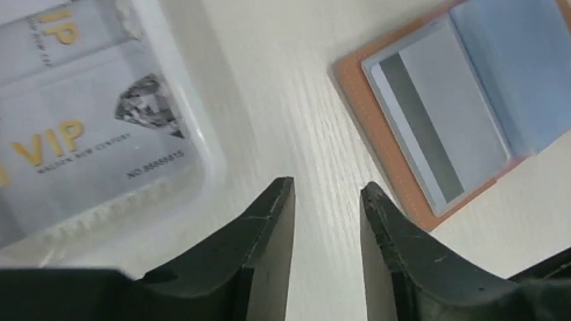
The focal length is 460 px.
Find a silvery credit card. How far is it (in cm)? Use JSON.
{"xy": [40, 148], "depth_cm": 18.3}
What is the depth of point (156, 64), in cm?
20.0
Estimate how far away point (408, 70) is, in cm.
24.1
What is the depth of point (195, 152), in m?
0.21
